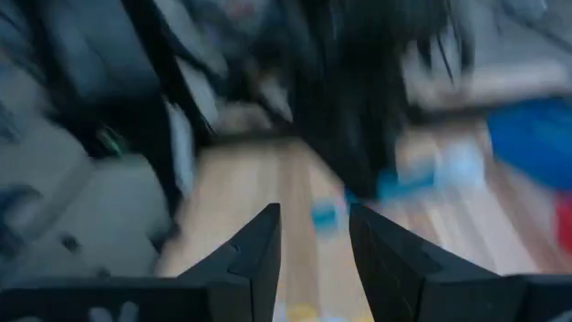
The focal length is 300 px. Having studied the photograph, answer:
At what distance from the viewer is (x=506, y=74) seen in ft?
2.178

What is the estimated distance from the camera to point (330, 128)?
0.186 m

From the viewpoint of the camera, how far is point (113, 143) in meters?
0.627

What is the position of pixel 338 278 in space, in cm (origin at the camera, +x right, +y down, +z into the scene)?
(6.8, 15.5, 38.8)

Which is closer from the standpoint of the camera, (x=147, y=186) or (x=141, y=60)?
(x=141, y=60)

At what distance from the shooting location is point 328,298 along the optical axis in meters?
0.370

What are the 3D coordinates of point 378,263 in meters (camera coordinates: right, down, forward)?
(0.025, 0.027, 0.079)

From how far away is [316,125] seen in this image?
192 millimetres

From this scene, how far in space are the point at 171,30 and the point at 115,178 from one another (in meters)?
0.340

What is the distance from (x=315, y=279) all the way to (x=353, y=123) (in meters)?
0.274

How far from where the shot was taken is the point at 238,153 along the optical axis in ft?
2.047

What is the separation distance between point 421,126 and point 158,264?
525 mm

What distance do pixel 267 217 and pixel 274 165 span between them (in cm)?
48.3

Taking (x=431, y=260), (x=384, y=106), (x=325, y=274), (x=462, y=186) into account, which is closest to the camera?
(x=431, y=260)

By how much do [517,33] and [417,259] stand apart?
129.21 inches

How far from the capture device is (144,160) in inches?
25.18

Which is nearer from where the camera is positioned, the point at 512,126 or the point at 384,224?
the point at 384,224

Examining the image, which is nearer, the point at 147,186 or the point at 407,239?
the point at 407,239

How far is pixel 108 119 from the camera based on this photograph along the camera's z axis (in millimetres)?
596

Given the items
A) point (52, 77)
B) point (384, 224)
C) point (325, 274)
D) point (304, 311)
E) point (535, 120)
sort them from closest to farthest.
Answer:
point (384, 224) < point (304, 311) < point (325, 274) < point (535, 120) < point (52, 77)

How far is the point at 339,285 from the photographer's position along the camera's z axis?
1.247 ft

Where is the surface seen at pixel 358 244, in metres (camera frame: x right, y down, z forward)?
(0.023, 0.027, 0.094)

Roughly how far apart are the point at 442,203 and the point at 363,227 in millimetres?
419
